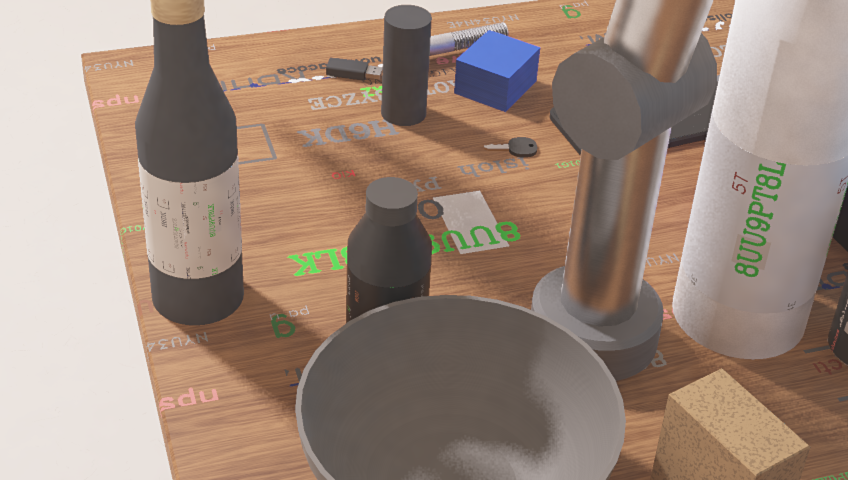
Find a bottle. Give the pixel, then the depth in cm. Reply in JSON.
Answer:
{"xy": [189, 174], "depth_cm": 85.2}

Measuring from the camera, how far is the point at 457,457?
0.85 meters

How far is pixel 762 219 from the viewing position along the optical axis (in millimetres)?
859

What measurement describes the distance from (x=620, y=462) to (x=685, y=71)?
0.23 metres

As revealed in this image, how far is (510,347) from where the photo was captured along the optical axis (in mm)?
867

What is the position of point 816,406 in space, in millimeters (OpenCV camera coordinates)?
(244, 103, 899)

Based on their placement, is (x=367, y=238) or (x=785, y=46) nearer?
(x=785, y=46)

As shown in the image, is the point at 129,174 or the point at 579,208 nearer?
the point at 579,208

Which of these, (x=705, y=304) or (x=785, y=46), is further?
(x=705, y=304)

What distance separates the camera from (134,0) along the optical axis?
2.79 metres

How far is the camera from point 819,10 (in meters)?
0.78

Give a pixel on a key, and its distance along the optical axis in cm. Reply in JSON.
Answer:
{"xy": [516, 147], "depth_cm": 109.1}

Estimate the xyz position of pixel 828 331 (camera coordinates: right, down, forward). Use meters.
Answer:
(0.266, 0.060, 0.953)

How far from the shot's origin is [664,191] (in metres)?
1.06

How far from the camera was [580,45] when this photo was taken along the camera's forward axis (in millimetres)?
1213

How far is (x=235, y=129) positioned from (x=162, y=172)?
0.165 ft

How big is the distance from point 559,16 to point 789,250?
1.436 feet

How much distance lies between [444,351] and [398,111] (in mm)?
285

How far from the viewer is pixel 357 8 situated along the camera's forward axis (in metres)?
2.81
